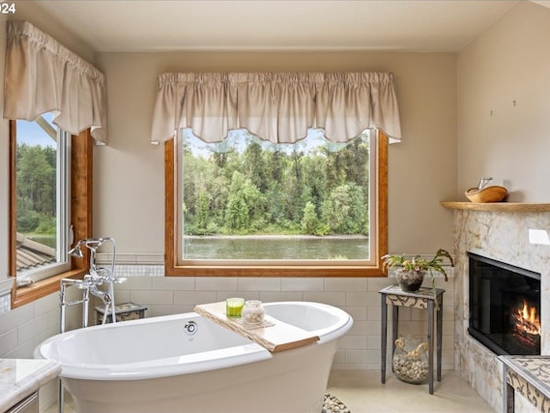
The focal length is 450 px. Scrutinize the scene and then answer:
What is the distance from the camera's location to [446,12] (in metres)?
2.86

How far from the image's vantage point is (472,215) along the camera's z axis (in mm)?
3280

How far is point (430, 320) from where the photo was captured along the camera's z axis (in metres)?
3.14

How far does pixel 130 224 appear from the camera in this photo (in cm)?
364

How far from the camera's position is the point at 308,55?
3599mm

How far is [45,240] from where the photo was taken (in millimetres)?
3150

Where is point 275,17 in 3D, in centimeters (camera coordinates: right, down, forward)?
(0, -124, 296)

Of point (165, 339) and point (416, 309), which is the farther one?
point (416, 309)

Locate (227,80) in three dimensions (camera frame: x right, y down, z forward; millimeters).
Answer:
(-373, -991, 3536)

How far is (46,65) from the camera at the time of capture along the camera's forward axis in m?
2.76

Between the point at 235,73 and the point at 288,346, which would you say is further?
the point at 235,73

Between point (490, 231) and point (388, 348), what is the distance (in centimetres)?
126

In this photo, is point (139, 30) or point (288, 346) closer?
point (288, 346)

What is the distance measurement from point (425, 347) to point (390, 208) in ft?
3.59

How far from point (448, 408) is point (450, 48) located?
2664 mm

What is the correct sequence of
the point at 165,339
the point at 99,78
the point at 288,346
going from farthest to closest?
the point at 99,78
the point at 165,339
the point at 288,346

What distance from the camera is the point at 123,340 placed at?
2779 mm

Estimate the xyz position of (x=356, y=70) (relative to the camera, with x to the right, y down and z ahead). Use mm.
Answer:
(654, -1098, 3602)

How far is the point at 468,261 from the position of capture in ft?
11.2

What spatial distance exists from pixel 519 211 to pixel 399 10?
1432mm

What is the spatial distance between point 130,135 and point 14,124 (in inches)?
42.6

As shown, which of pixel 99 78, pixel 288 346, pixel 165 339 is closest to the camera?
pixel 288 346

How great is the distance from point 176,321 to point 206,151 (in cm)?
145
